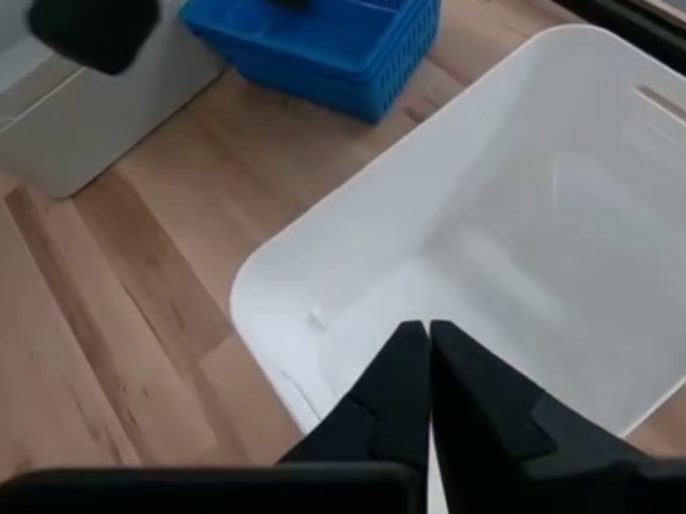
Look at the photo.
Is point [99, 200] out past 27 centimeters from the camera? yes
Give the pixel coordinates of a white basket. [561, 229]
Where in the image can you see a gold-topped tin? no gold-topped tin in this image
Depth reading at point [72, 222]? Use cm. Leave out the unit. 43.6
